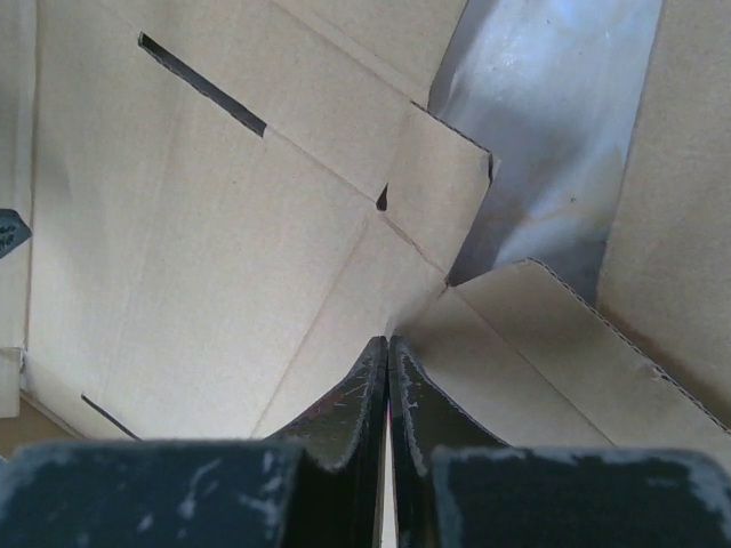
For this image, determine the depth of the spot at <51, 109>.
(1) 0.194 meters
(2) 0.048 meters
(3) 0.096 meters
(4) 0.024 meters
1
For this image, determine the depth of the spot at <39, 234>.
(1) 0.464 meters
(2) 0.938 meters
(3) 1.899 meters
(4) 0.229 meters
4
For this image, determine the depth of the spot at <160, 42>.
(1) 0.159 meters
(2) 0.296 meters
1
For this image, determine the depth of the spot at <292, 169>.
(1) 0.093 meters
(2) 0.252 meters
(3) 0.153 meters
3
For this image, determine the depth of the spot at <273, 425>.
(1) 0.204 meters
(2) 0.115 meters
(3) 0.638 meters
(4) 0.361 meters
1
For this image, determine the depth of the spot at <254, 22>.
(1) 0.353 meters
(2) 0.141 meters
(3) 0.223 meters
2
